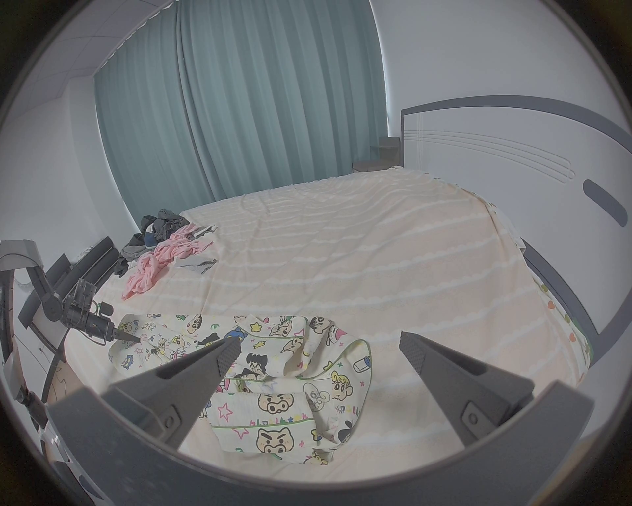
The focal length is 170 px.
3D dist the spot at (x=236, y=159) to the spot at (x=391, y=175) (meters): 1.361
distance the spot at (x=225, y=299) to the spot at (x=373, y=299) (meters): 0.347
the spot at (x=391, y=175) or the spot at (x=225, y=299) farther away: spot at (x=391, y=175)
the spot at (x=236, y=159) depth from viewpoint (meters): 1.370
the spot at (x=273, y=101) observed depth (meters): 1.081
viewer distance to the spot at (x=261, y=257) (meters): 0.512
